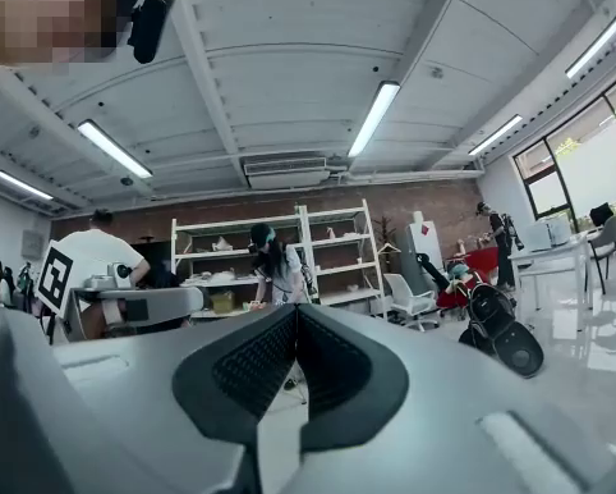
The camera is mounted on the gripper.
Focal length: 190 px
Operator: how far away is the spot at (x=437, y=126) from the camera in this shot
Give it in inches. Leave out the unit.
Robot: 95.0
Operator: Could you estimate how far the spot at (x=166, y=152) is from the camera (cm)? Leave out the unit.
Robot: 218.9
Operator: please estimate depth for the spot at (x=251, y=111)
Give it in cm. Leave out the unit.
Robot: 182.0
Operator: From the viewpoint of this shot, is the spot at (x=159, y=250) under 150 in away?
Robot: yes
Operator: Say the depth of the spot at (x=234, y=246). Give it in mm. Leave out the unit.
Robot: 3112
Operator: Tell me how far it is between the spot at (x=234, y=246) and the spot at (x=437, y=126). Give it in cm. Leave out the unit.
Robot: 388.4
